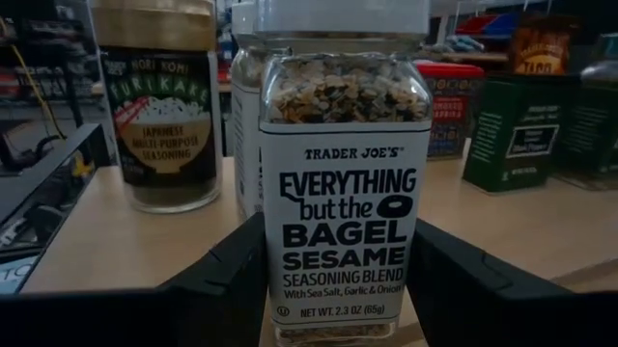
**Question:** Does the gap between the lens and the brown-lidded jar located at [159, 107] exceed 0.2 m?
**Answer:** no

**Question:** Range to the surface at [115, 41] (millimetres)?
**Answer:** 141 mm

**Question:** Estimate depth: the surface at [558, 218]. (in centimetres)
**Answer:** 19.1 cm

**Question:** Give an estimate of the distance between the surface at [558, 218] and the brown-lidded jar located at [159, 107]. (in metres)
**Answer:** 0.238 m

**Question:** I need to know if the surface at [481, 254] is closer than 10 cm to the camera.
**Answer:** yes

